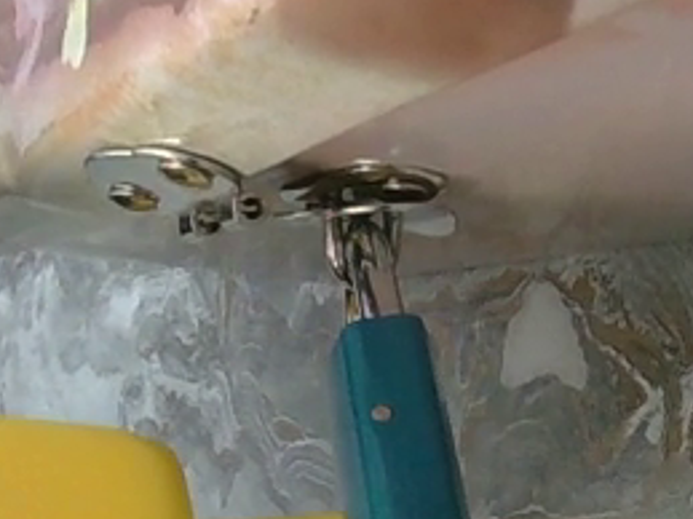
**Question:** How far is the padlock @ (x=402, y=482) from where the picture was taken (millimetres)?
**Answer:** I'd say 84 mm.

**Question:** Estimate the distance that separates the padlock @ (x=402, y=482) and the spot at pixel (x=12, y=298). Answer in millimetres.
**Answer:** Just about 482 mm.

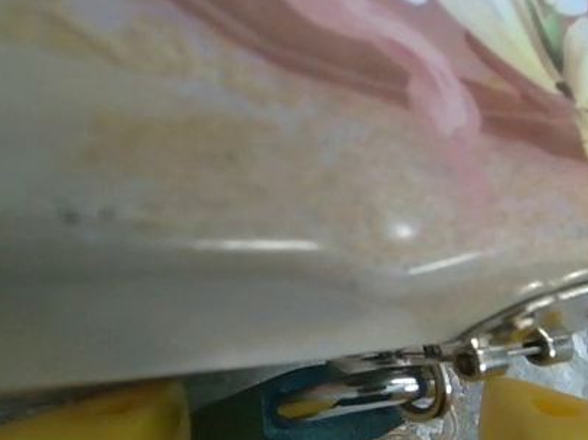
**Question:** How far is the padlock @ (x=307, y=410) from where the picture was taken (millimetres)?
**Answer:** I'd say 96 mm.

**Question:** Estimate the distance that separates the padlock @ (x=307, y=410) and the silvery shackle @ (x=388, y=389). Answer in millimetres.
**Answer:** Just about 15 mm.

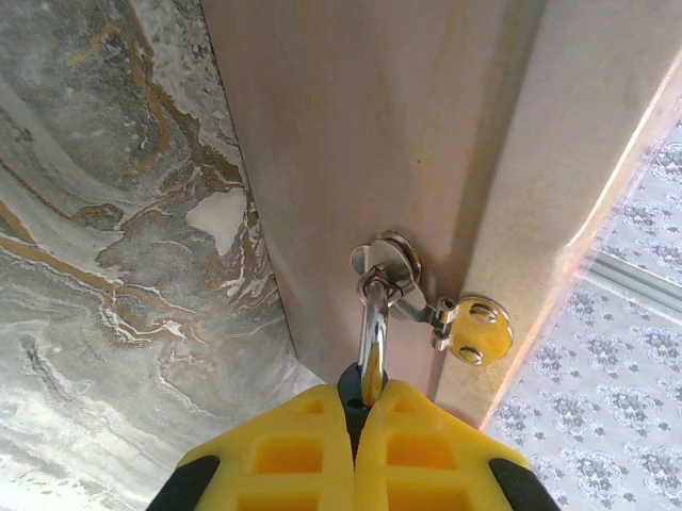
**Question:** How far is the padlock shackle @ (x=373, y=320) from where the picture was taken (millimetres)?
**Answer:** I'd say 86 mm.

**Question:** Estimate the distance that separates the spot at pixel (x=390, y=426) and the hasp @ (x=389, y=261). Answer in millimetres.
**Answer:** Just about 31 mm.

